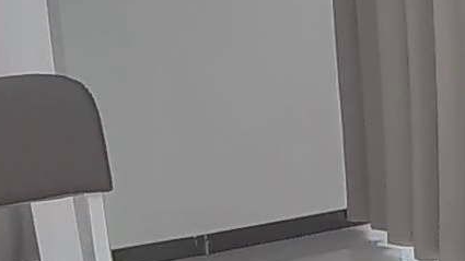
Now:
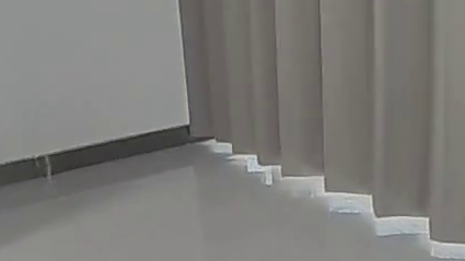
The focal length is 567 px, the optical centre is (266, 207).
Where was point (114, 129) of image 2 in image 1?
[270, 219]
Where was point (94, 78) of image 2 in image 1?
[253, 168]
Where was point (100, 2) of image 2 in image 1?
[259, 95]
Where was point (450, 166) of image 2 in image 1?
out of view
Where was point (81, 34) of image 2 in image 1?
[241, 126]
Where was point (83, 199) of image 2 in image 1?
out of view
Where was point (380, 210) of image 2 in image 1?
out of view
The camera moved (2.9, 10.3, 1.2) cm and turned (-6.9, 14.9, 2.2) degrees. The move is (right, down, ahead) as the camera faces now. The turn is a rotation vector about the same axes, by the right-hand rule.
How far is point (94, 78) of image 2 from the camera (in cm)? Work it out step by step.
In image 1: (253, 168)
Lens distortion: too large to triangulate
Estimated depth ≈ 230.2 cm
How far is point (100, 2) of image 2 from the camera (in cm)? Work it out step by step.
In image 1: (259, 95)
Lens distortion: too large to triangulate
Estimated depth ≈ 222.7 cm
